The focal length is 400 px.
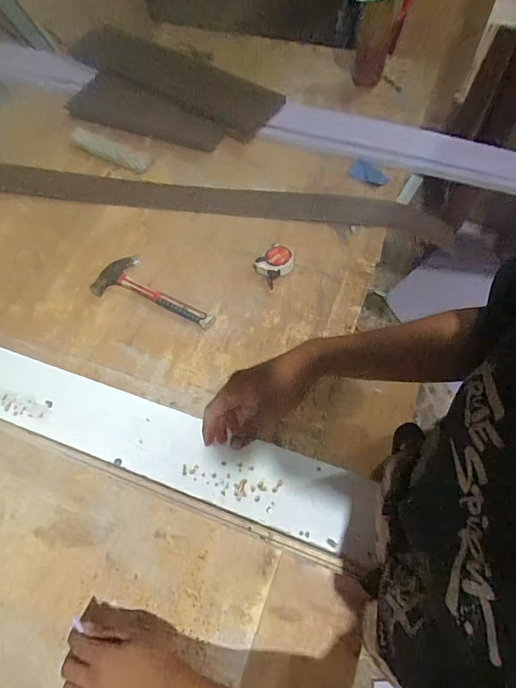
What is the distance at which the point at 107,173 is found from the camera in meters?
1.015

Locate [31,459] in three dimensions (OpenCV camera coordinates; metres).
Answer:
(-0.390, 0.199, 0.694)

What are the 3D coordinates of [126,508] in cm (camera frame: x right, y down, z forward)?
(-21.3, 26.7, 65.1)

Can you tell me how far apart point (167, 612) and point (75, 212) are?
33.83 inches

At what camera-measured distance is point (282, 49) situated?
3.650ft

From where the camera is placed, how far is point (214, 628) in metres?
0.561

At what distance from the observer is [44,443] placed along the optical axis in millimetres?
658

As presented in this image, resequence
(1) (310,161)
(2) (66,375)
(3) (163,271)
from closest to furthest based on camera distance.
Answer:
(2) (66,375) → (3) (163,271) → (1) (310,161)

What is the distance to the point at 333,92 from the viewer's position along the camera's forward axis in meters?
1.163

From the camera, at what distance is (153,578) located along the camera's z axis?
0.599 m

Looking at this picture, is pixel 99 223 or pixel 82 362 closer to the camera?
pixel 82 362

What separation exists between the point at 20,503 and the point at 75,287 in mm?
441

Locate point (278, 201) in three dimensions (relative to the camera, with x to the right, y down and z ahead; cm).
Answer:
(5.0, -34.6, 97.4)

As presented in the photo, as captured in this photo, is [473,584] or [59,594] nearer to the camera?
[473,584]

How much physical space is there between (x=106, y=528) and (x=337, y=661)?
0.386 m

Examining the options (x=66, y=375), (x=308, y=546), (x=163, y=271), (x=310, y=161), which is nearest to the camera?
(x=308, y=546)

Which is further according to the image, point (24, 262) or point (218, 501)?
point (24, 262)

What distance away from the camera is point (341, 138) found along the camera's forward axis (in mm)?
985

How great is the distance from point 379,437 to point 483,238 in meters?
1.088

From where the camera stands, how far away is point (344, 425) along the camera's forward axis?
692mm

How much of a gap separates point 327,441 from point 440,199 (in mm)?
973

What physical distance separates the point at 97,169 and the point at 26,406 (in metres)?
0.699

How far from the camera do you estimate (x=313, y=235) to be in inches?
35.23
